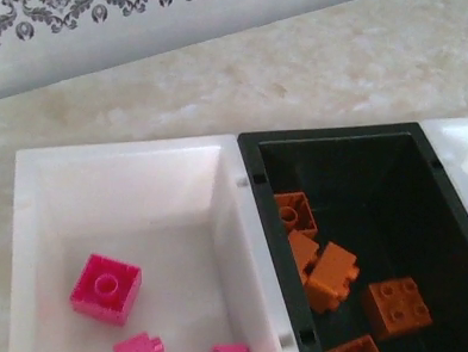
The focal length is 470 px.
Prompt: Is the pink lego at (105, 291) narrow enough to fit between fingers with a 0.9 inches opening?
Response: no

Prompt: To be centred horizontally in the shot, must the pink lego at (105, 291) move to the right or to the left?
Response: right

